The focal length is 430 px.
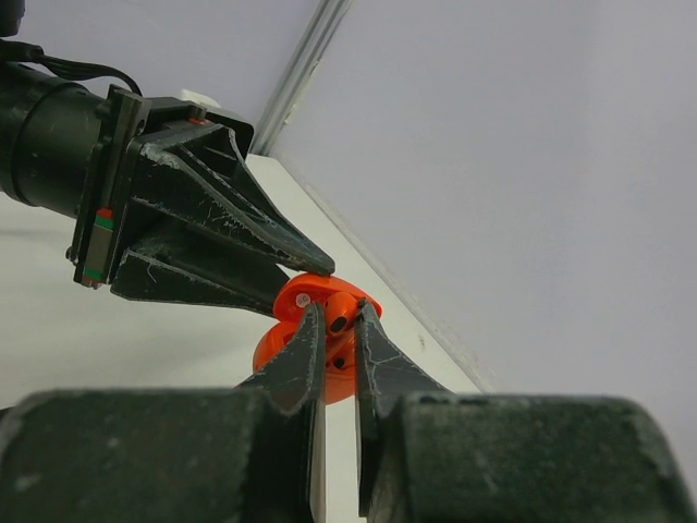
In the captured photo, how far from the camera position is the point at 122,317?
0.358 metres

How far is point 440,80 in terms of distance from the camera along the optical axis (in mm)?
605

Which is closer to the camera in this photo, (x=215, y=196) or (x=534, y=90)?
(x=215, y=196)

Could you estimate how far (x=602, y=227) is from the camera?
49.2 centimetres

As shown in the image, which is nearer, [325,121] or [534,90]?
[534,90]

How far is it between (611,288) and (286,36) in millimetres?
607

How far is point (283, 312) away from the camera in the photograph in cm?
15.9

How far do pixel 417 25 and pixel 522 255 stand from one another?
1.209 ft

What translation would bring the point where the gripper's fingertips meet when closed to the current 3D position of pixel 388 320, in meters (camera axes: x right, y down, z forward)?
(0.058, 0.064, 0.445)

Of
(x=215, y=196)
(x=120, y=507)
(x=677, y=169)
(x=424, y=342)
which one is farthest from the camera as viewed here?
(x=424, y=342)

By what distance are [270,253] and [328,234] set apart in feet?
1.728

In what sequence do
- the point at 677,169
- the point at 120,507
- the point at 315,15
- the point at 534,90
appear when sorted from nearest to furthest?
the point at 120,507, the point at 677,169, the point at 534,90, the point at 315,15

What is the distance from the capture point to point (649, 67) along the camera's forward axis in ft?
1.497

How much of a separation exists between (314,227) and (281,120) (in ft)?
0.803

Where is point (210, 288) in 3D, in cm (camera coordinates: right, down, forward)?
(-5.4, 1.0, 16.6)

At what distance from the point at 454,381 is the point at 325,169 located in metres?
0.409

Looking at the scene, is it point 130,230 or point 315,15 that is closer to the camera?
point 130,230

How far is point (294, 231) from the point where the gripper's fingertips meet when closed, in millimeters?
49

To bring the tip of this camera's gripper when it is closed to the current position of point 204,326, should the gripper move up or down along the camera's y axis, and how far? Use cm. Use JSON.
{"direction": "down", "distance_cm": 4.3}

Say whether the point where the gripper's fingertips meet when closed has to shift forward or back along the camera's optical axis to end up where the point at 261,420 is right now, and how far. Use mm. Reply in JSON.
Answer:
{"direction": "back", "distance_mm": 109}

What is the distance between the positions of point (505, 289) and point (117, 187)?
0.508 m

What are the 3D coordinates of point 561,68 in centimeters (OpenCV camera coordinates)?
(25.7, -23.5, 50.9)

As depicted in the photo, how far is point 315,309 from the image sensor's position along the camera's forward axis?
0.439ft

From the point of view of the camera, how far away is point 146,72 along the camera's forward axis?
1.968 feet

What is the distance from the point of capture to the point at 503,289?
56.6 cm

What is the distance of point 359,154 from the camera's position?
0.695 m

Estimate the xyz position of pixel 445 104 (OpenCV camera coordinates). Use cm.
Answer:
(13.9, -22.5, 60.1)
